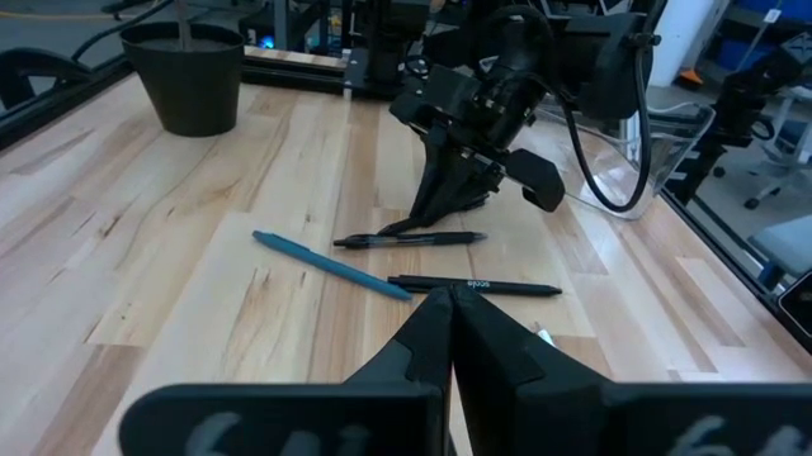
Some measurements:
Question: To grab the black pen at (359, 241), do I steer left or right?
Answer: left

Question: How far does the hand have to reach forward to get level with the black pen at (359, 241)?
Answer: 0.236 meters

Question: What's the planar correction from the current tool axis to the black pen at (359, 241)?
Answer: left: 0.055 meters and down: 0.074 meters

